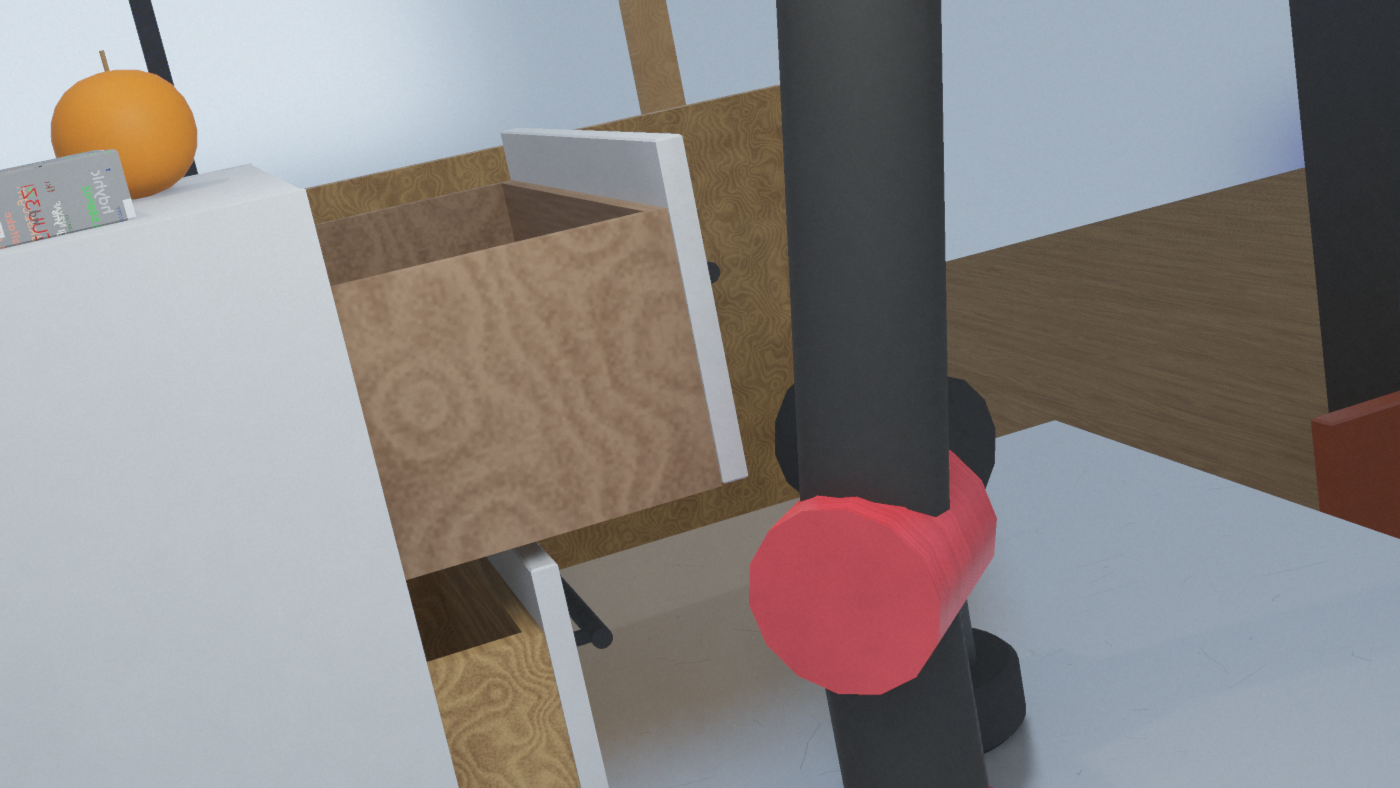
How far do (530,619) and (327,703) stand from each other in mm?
100

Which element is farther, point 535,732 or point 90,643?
point 535,732

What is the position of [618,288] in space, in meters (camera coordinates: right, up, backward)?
(-0.034, 0.045, -0.652)

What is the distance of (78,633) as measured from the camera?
58.7 centimetres

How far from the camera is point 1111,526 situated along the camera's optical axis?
3.345 feet

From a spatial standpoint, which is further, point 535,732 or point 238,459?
point 535,732

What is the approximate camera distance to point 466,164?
1290 millimetres

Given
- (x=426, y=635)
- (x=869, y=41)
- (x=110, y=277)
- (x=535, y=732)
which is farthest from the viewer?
(x=426, y=635)

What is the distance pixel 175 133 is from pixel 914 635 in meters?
0.434

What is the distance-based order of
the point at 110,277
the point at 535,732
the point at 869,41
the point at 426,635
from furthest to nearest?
the point at 426,635 → the point at 535,732 → the point at 110,277 → the point at 869,41

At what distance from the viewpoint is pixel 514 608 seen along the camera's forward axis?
0.702 meters

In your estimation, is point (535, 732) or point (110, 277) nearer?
point (110, 277)

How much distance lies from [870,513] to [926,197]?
115 millimetres

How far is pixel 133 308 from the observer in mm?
574

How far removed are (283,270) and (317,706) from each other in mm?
177

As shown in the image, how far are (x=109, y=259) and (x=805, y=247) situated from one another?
25.6cm

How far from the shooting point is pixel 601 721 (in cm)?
88.4

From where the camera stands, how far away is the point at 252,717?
615 mm

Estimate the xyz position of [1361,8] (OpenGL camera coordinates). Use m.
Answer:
(1.223, 0.713, -2.855)

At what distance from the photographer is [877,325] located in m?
0.549

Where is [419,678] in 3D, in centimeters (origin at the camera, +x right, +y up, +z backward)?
(-11.5, -11.7, -63.6)

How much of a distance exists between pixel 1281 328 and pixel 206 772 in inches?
155.09

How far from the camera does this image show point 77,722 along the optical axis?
59.3cm
